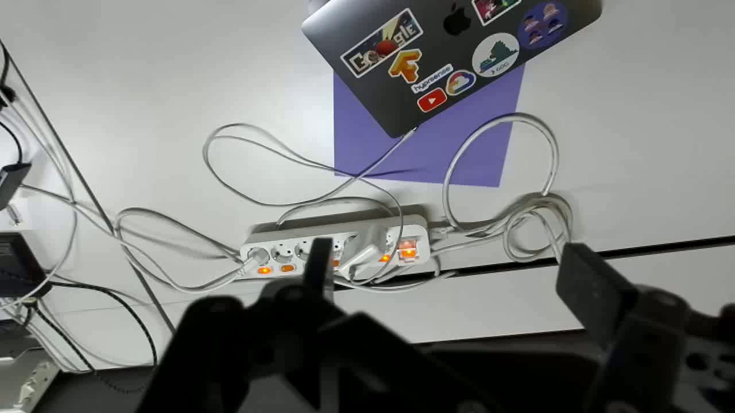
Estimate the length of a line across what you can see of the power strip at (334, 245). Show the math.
Actual size ≈ 7.0 cm
Opposite edges: (332, 224), (337, 267)
Size in the image = √((337 - 332)² + (267 - 224)²) = 43 px
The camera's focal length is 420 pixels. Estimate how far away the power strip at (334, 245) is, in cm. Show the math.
Distance = focal length · actual size / size in the image = 420 · 7.0 / 43 = 68.4 cm
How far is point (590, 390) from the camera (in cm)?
7.5
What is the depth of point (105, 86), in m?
0.623
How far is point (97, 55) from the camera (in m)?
0.600
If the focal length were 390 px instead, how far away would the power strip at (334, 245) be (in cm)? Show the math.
Distance = focal length · actual size / size in the image = 390 · 7.0 / 43 = 63.5 cm
